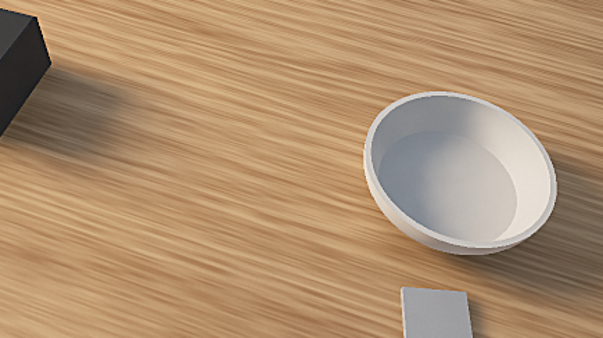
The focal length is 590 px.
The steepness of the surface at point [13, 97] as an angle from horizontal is 90°.
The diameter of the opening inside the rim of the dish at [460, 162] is 7.6 cm.
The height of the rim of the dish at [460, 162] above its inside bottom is 1.7 cm.
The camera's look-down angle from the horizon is 54°.
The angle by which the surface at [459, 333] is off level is 0°.
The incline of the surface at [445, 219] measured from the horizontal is 0°.
